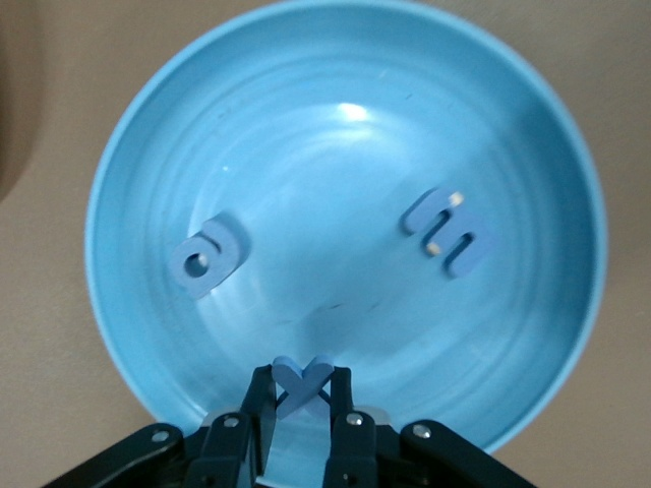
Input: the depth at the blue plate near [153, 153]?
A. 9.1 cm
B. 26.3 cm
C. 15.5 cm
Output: C
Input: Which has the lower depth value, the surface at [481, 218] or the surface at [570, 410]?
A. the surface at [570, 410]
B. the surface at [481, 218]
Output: B
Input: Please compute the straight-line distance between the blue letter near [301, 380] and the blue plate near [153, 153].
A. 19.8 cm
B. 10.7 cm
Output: B
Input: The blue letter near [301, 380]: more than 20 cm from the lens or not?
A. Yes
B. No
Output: B
